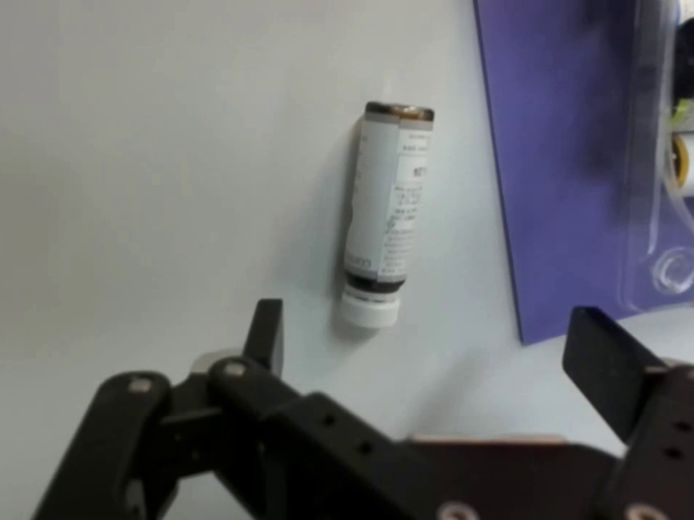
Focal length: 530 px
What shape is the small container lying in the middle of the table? A cylinder
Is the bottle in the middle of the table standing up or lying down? It is lying on its side.
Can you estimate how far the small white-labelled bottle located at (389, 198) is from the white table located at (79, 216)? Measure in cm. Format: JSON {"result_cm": 10.9}
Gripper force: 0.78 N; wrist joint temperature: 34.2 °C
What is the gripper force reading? The gripper force reading is 0.78 N.
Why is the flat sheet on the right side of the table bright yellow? It's purple, not yellow.
